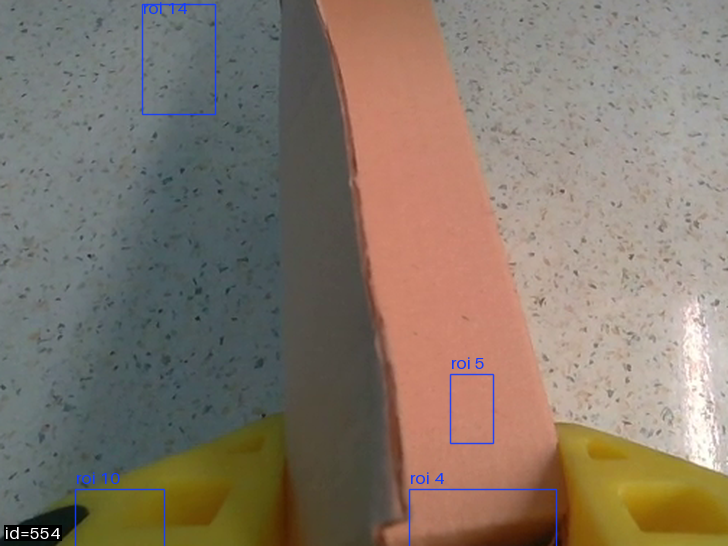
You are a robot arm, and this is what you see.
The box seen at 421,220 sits 0.04 metres from the gripper's fingertips.
